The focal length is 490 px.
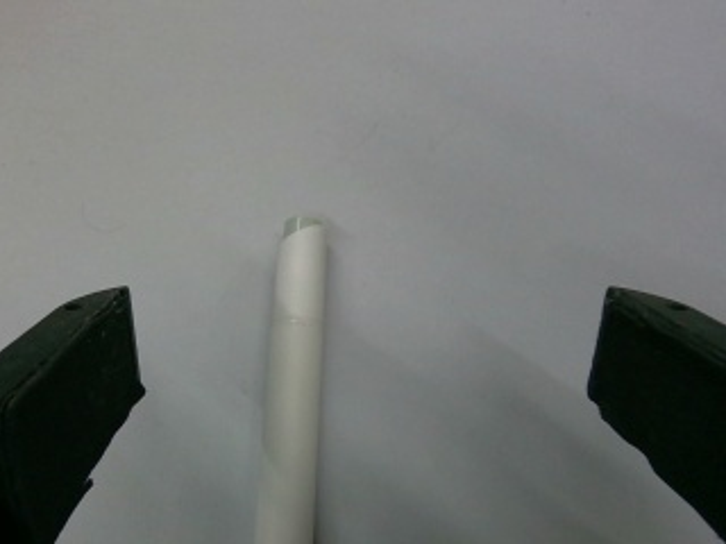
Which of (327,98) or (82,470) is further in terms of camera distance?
(327,98)

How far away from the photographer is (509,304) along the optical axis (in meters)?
0.131

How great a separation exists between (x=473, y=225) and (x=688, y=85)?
0.273 ft

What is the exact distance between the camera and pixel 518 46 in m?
0.163

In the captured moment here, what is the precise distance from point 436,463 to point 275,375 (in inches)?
1.67

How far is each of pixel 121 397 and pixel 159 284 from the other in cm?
5.6

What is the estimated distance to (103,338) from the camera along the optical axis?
74 mm

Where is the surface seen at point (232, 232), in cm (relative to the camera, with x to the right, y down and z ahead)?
(-3.7, -1.1, 13.6)

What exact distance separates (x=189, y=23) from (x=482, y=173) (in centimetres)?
11.2

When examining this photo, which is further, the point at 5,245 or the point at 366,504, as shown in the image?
the point at 5,245

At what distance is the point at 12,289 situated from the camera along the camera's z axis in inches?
5.06

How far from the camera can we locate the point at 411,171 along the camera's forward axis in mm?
145

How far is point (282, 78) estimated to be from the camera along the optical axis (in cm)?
15.7

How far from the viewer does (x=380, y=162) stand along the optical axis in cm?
14.6

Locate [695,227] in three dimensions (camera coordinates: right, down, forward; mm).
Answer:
(88, -12, 140)

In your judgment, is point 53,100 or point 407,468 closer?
point 407,468

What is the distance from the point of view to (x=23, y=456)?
0.184 ft

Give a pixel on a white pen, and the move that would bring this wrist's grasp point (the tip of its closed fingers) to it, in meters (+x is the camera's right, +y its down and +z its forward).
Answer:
[296, 375], offset (-0.014, 0.018, 0.001)
